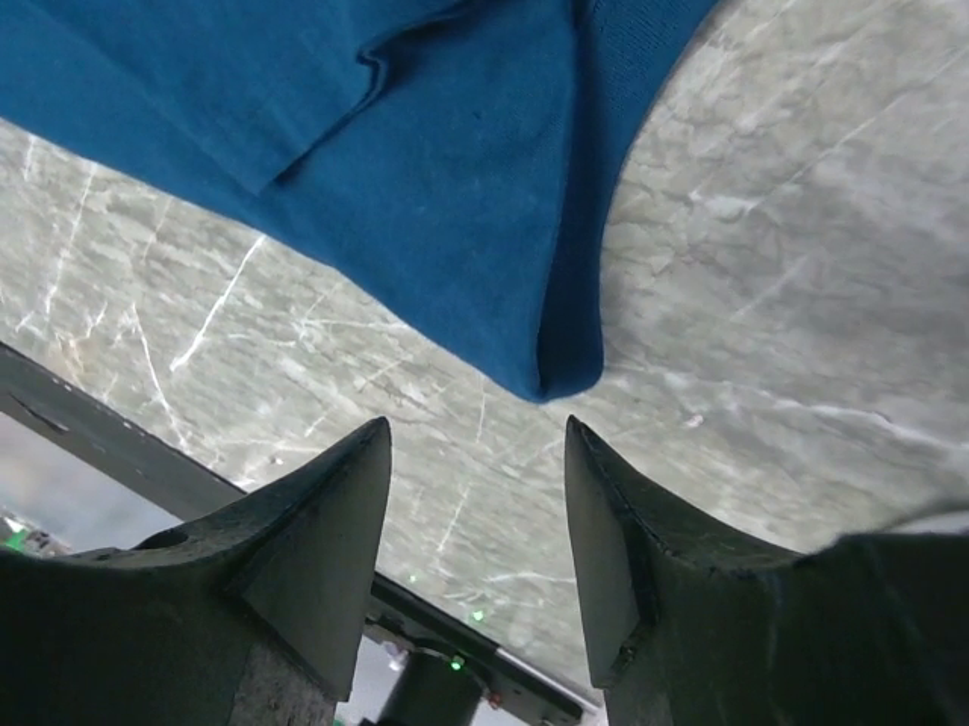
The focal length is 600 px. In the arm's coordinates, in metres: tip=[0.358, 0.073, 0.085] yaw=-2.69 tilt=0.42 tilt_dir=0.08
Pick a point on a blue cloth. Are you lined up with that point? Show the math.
Blue cloth: at (432, 147)
Where the gripper would land: (552, 306)
Error right in the picture ≈ -0.042 m
Error up in the picture ≈ 0.044 m
Picture right, in the arm's axes = (cos(yaw), sin(yaw)) = (cos(-2.69), sin(-2.69)) = (-0.900, -0.436)
Picture up, in the arm's axes = (-sin(yaw), cos(yaw)) = (0.436, -0.900)
Move = error right × picture right + error up × picture up = -0.042 × (-0.900, -0.436) + 0.044 × (0.436, -0.900) = (0.057, -0.021) m
Goal = tip + move = (0.358, 0.073) + (0.057, -0.021) = (0.415, 0.052) m
Distance to move = √(0.057² + (-0.021)²) = 0.061 m
Lined up (within 0.02 m)? 0.061 ≥ 0.02, so no
